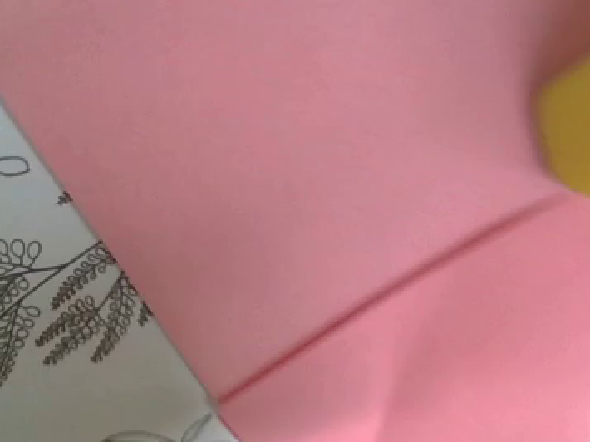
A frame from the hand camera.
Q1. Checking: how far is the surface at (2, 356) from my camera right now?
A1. About 99 millimeters from the camera.

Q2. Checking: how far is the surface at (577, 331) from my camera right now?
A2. About 130 millimeters from the camera.

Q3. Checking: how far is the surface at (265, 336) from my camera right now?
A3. About 112 millimeters from the camera.

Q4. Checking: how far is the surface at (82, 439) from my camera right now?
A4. About 104 millimeters from the camera.

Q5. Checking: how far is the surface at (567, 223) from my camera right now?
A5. About 126 millimeters from the camera.

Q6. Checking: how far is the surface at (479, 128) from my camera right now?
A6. About 121 millimeters from the camera.

